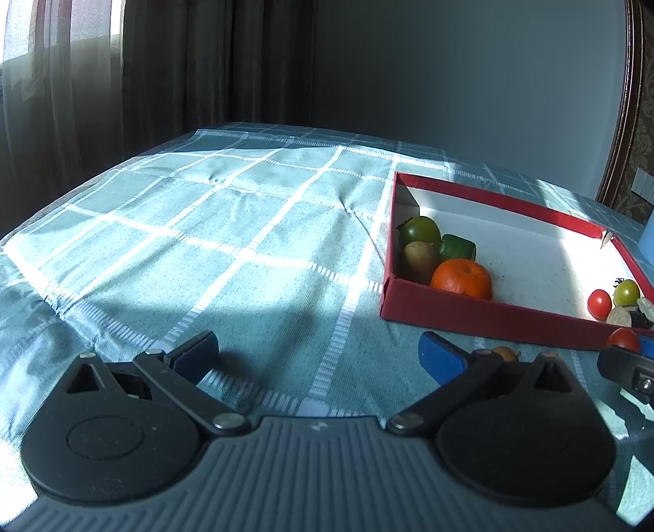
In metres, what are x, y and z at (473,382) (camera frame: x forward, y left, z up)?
(0.076, -0.045, -0.036)

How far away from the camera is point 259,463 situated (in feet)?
0.16

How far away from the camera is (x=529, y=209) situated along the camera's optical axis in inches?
11.49

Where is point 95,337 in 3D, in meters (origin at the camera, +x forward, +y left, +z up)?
(0.147, 0.138, -0.048)

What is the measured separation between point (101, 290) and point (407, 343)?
213 millimetres

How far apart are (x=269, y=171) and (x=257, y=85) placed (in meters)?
0.72

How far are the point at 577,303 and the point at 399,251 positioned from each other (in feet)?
0.60

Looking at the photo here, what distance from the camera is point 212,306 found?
18.3 cm

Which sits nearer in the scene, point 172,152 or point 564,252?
point 564,252

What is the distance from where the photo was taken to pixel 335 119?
1.21 meters

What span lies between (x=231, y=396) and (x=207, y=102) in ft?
2.84

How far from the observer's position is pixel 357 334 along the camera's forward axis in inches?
6.90

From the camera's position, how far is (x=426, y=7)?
0.79m

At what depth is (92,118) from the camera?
0.56m

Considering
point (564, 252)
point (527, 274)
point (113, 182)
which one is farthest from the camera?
point (113, 182)

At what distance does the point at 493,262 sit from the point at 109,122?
0.85m

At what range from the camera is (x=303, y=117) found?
4.106 feet

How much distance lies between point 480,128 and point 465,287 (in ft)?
3.41

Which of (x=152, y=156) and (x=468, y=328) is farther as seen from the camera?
(x=152, y=156)

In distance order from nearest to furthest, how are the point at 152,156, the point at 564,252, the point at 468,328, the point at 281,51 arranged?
the point at 468,328 < the point at 564,252 < the point at 152,156 < the point at 281,51

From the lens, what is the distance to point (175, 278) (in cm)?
20.1

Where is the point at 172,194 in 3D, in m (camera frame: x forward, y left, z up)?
(0.310, 0.164, 0.073)

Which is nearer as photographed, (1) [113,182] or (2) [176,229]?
(2) [176,229]
